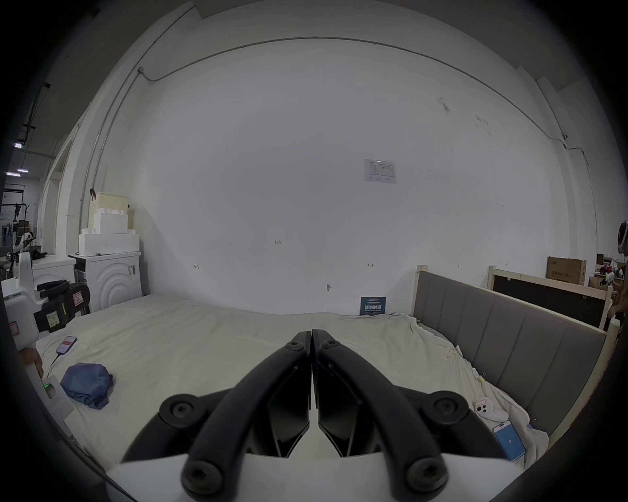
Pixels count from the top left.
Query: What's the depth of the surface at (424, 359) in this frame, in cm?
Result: 57 centimeters
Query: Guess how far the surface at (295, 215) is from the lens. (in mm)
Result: 1171 millimeters
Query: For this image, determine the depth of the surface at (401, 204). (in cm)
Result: 115 centimeters
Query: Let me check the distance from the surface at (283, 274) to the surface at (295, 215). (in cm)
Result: 39 centimeters
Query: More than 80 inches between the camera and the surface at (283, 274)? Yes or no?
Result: no
